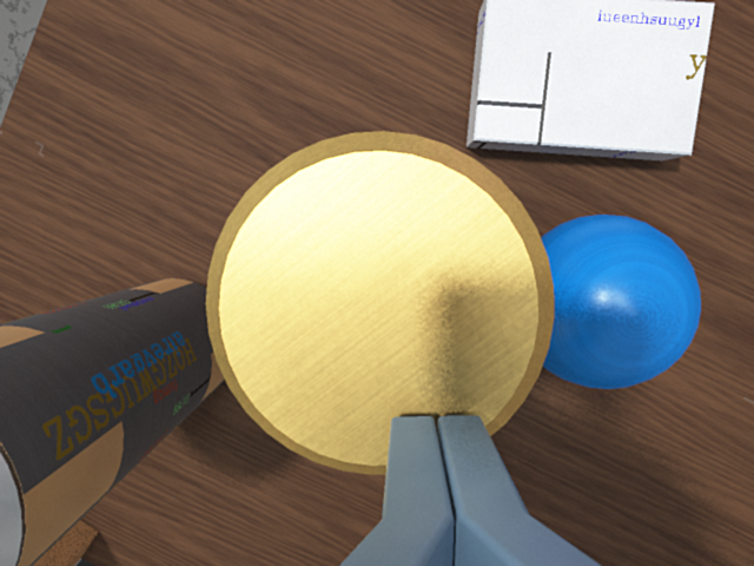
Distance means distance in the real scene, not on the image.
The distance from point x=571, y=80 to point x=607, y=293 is 0.079 metres.
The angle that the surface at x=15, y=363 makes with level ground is 90 degrees.
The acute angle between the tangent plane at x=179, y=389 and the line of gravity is 0 degrees.
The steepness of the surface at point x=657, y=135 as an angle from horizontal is 0 degrees.
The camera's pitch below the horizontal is 82 degrees.
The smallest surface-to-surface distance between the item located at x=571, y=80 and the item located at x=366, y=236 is 0.021 metres.
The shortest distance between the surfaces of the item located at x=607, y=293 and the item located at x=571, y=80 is 0.024 metres.
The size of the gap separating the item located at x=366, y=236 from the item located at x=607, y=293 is 0.013 metres.
